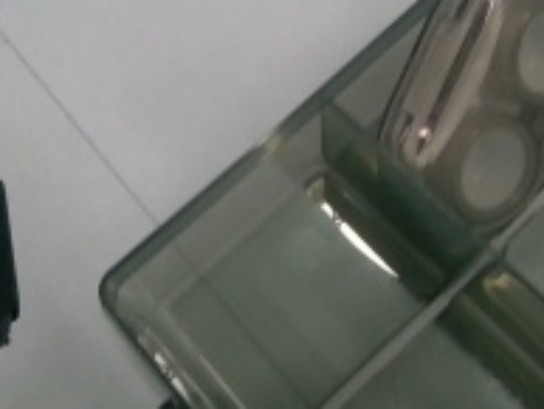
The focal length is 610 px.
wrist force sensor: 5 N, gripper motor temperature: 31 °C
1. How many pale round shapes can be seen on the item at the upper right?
Two
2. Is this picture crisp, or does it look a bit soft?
It looks rather soft and grainy, without much fine detail.
3. Please estimate how far the spot at column 483, row 122 lies from the box at column 218, row 303. [millimetres] A rough figure will do. Format: JSON
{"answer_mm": 81}
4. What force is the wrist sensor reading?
5 N
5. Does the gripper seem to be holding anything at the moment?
No, nothing can be seen held in the gripper.
